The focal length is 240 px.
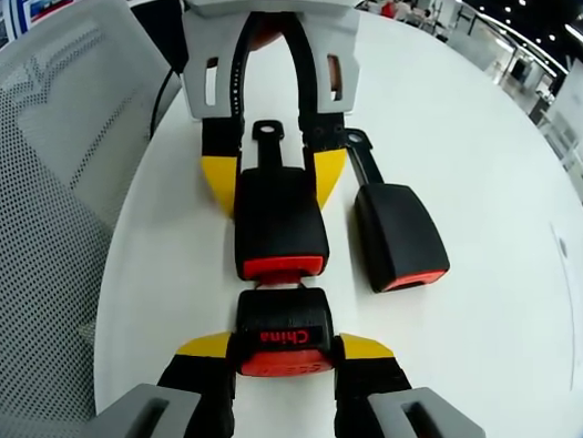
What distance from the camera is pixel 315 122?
0.132 m

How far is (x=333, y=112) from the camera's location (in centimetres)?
13.0

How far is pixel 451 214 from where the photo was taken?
0.633 feet

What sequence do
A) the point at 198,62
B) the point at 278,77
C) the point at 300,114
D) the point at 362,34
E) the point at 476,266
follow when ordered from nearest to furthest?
the point at 198,62
the point at 300,114
the point at 476,266
the point at 278,77
the point at 362,34

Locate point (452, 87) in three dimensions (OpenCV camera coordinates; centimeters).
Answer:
(39.8, -32.0, 40.7)

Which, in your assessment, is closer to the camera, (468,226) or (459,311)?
(459,311)

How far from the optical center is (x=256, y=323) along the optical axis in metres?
0.109

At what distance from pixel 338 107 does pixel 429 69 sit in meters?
0.557

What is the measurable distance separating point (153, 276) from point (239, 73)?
0.140m

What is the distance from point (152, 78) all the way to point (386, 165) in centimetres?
30.1

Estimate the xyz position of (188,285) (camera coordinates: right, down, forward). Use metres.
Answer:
(-0.067, 0.044, 0.140)

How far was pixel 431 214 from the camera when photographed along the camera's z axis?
0.623 feet

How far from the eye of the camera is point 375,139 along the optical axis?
0.766ft

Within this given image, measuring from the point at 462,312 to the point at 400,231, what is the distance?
9.7cm

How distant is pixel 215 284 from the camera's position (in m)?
0.142

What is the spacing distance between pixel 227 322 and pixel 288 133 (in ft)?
0.579

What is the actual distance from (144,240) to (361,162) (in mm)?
191

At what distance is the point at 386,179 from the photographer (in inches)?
8.05

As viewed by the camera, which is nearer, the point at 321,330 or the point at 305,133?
the point at 321,330

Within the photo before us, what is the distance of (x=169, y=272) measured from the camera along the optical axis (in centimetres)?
14.2

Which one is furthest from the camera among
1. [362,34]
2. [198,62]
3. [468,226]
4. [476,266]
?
[362,34]

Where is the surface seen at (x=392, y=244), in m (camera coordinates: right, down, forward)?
(0.063, 0.016, 0.137)

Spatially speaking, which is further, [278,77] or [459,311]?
[278,77]
